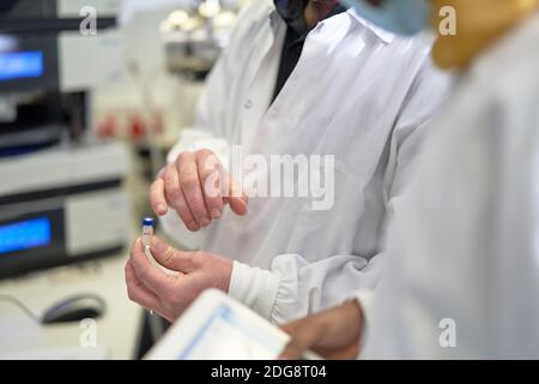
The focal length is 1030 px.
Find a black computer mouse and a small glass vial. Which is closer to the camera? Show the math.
Black computer mouse: pixel (74, 310), depth ≈ 166.8 cm
Small glass vial: pixel (147, 232), depth ≈ 111.8 cm
Comparison: 111.8 < 166.8
Closer: small glass vial
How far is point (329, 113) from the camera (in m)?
1.18
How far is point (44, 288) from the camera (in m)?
1.87
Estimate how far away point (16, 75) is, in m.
1.85
